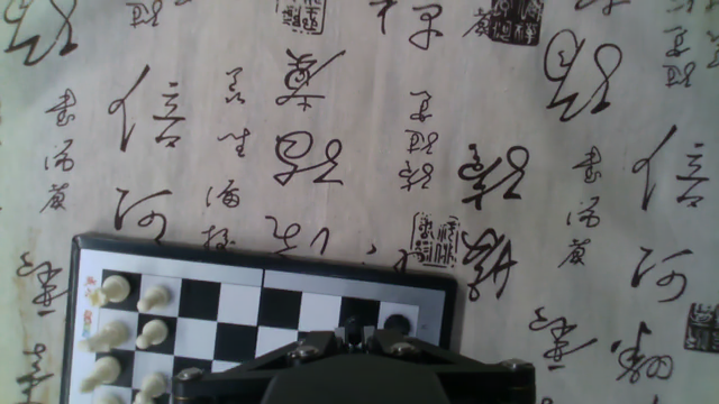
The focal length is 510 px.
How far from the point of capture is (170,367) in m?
0.293

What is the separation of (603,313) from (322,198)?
179 millimetres

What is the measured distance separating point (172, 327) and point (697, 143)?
0.320m

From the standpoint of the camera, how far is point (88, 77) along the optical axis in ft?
0.965

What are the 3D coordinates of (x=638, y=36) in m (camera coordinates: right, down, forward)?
(0.157, -0.092, 0.290)

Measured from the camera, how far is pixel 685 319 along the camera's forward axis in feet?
0.989

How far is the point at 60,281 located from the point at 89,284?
28 millimetres

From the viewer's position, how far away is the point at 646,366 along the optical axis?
11.96 inches

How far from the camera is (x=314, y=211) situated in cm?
29.9

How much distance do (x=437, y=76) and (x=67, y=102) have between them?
0.214 metres

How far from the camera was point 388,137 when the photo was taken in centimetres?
29.6

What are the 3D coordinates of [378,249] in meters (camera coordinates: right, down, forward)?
(0.009, 0.031, 0.300)

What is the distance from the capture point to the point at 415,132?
0.971ft

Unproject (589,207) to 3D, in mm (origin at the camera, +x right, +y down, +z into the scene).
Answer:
(132, 6, 297)

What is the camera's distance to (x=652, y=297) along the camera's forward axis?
0.986ft

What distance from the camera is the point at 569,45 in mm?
291

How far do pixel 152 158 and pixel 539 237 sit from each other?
232mm

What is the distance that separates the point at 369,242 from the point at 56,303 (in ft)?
0.622
